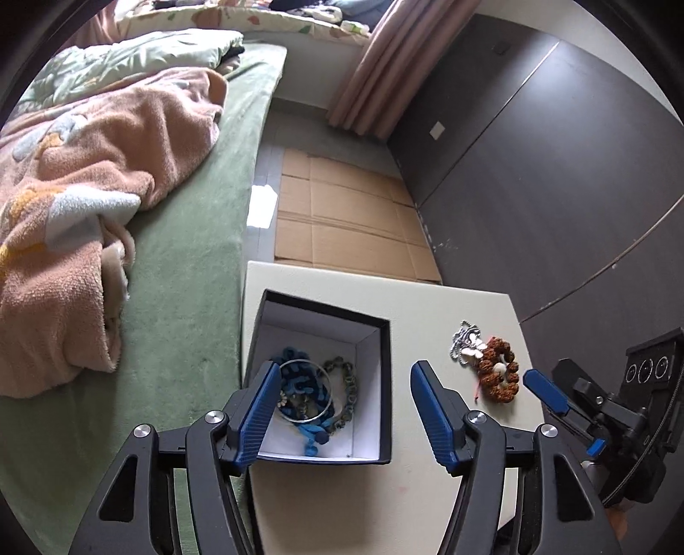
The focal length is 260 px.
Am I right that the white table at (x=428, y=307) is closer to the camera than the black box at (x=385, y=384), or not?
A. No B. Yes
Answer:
A
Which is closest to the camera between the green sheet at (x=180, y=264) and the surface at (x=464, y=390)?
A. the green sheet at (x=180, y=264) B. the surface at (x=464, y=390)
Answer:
A
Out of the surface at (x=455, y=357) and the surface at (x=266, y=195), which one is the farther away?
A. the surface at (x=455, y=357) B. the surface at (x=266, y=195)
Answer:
B
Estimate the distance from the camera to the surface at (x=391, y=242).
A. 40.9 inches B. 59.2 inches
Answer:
A
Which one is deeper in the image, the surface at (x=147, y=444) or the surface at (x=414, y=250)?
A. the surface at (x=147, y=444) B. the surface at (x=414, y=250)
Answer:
B
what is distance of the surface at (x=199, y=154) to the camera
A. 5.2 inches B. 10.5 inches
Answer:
B
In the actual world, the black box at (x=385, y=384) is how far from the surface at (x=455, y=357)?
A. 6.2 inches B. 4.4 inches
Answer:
A
